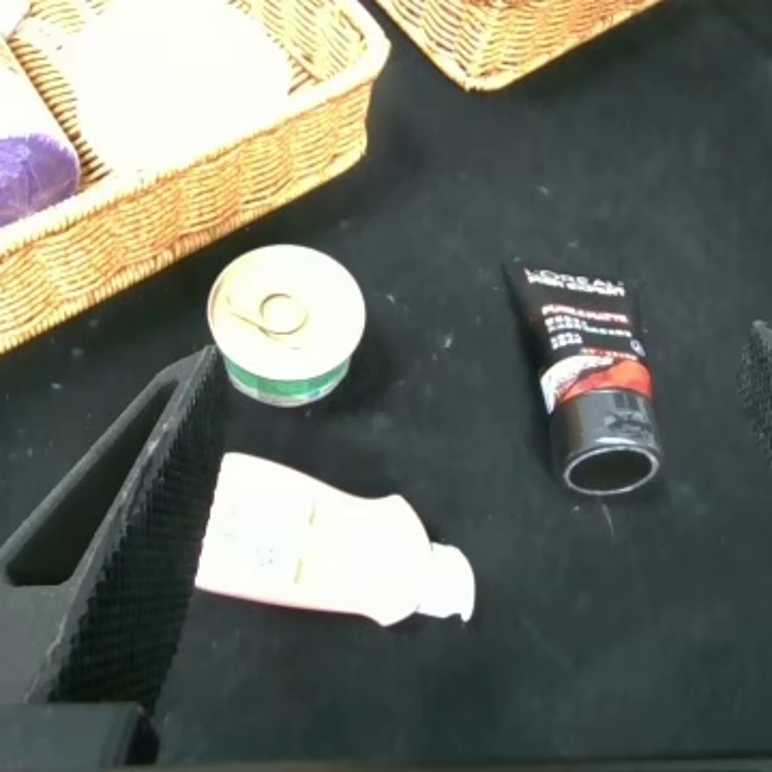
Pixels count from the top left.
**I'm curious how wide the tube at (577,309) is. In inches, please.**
1.9 in

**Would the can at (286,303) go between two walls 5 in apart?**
Yes

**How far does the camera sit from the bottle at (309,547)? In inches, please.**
10.3 in

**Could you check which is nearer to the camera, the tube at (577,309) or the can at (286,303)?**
The can

